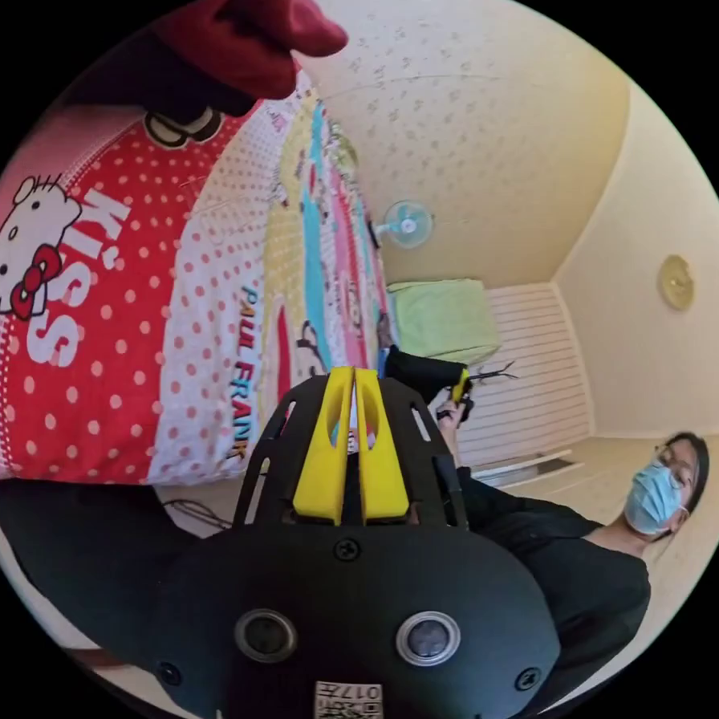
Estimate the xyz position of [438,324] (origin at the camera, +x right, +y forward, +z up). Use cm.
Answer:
(82.1, 226.4, 36.9)

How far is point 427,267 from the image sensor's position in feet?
7.27

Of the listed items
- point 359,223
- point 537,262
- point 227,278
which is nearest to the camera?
point 227,278

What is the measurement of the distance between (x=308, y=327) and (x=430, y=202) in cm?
172.2

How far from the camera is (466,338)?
2200mm

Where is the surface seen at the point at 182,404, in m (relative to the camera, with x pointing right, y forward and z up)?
(-0.141, 0.145, -0.034)

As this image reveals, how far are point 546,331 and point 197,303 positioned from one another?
3.23m

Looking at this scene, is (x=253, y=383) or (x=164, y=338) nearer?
(x=164, y=338)

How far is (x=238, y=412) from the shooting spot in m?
0.21

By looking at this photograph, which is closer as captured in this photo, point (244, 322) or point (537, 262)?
point (244, 322)

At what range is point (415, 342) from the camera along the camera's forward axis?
2.26 m

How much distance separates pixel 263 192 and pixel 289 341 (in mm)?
243

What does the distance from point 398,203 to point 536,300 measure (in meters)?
2.27

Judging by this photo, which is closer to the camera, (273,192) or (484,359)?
(273,192)

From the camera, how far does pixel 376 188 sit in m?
1.34

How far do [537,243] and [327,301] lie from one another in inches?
100.70

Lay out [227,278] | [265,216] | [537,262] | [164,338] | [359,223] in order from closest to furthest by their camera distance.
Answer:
[164,338], [227,278], [265,216], [359,223], [537,262]

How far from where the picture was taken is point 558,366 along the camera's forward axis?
2.10 m

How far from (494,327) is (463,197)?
1.36m

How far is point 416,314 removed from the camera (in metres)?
2.31

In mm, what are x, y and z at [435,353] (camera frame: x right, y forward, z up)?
(762, 2203, 66)

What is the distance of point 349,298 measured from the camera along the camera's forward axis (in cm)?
67.5

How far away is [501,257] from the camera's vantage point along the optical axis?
6.627 feet
